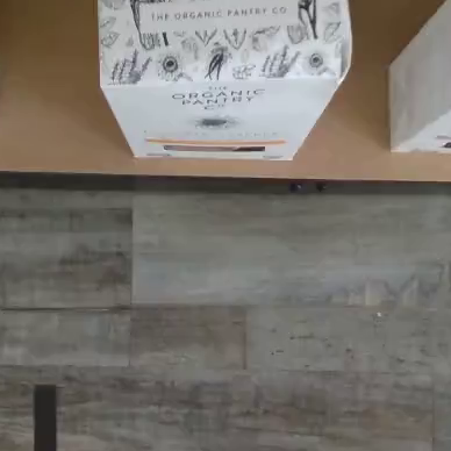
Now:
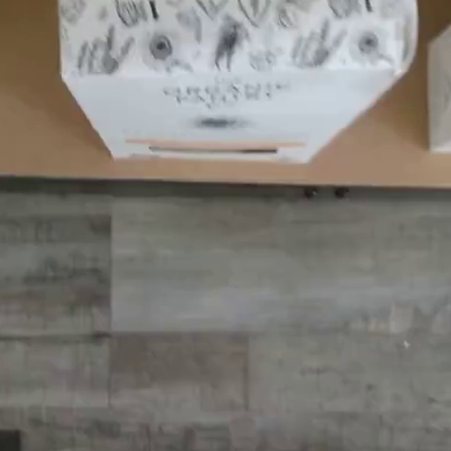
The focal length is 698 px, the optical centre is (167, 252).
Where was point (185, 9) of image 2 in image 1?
[187, 38]
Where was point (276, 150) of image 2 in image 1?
[263, 148]
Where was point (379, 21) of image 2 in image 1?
[323, 45]
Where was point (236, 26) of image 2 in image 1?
[223, 49]
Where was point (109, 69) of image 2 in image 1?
[134, 80]
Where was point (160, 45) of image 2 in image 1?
[170, 63]
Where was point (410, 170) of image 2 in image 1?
[375, 166]
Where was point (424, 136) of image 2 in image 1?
[387, 140]
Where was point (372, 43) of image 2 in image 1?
[318, 60]
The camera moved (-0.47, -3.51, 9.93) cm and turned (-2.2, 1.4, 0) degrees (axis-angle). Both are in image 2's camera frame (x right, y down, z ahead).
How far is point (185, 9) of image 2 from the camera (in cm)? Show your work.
In image 1: (187, 38)
Lens distortion: small
Without the rotation = (187, 38) rotated by (2.2, -1.4, 0) degrees = (170, 8)
Disparity in x = 170 - 185 = -15 px
Pixels from centre = 170 - 167 = 3 px
Depth = (focal length * move right - pixels from centre * move ahead) / disparity = (698 * (-0.47) - 3 * 9.93) / (-15) = (-328.06 - 29.79) / (-15) = -357.85 / (-15) = 23.9 cm
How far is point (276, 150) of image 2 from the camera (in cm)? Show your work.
In image 1: (263, 148)
Lens distortion: small
Without the rotation = (263, 148) rotated by (2.2, -1.4, 0) degrees = (246, 121)
Disparity in x = 246 - 276 = -30 px
Pixels from centre = 246 - 167 = 79 px
Depth = (focal length * move right - pixels from centre * move ahead) / disparity = (698 * (-0.47) - 79 * 9.93) / (-30) = (-328.06 - 784.47) / (-30) = -1112.53 / (-30) = 37.1 cm
